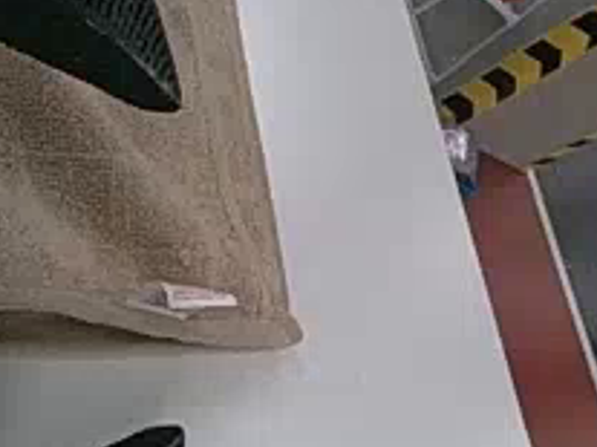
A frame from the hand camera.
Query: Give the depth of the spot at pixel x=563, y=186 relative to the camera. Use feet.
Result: 11.4 feet
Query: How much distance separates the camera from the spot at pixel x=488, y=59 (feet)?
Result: 7.4 feet
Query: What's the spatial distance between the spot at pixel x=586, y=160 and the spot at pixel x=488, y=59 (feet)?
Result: 7.4 feet
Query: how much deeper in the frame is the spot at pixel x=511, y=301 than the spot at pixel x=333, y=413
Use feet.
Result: 6.9 feet
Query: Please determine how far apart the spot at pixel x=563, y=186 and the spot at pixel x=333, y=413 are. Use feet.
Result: 11.6 feet
